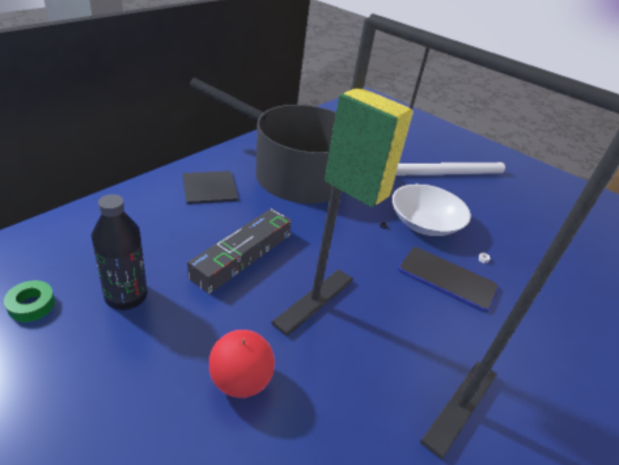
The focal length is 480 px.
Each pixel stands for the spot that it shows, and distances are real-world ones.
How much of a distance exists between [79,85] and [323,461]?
35.86 inches

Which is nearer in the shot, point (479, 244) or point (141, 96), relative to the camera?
point (479, 244)

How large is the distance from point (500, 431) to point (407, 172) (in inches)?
22.87

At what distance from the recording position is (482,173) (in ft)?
3.617

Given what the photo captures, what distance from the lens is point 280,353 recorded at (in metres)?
0.655

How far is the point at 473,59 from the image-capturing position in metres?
0.422

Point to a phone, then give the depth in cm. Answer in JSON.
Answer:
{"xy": [449, 278], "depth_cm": 80.7}

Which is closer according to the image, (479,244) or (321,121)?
(479,244)

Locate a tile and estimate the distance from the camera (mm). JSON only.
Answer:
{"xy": [210, 187], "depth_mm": 921}

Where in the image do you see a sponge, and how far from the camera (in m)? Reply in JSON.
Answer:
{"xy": [367, 144], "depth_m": 0.500}

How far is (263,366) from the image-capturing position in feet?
1.848

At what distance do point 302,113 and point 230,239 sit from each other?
384mm

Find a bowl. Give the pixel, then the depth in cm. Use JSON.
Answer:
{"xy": [429, 210], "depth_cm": 96.1}

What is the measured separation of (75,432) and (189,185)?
50.2cm

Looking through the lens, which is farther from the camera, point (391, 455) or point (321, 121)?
point (321, 121)

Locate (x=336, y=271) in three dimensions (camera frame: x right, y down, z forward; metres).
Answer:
(0.044, 0.064, 0.777)

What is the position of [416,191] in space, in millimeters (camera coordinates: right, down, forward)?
(214, -81, 964)

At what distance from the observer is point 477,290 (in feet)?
2.604

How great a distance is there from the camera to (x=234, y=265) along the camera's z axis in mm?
740

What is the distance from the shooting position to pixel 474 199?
1022 millimetres

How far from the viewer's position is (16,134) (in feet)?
3.169
